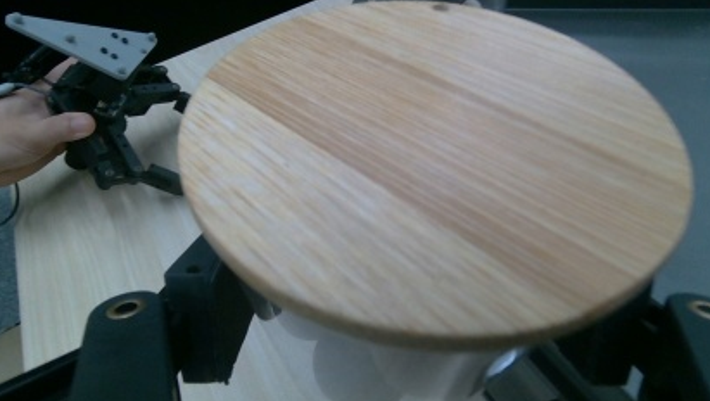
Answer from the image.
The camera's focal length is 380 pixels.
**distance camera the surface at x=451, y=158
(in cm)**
6.3 cm

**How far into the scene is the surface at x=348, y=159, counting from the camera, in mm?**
62 mm

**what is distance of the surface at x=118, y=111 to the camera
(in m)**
0.309 m

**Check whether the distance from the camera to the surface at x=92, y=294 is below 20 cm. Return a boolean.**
false

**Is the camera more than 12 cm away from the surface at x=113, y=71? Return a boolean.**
true

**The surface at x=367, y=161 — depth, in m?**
0.062 m

